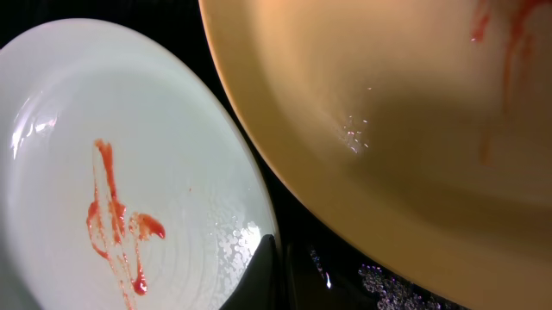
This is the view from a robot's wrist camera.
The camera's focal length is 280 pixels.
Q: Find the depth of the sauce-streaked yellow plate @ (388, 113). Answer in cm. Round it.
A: Looks like 8 cm.
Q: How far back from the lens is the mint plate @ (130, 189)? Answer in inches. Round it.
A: 5 in.
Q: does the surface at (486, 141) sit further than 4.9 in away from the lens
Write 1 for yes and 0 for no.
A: 0
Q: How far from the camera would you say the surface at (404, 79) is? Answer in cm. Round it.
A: I'd say 8 cm.
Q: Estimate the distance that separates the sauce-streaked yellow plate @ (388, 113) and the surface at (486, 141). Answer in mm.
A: Best guess: 25 mm.
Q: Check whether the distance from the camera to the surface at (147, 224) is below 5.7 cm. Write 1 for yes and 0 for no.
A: 0
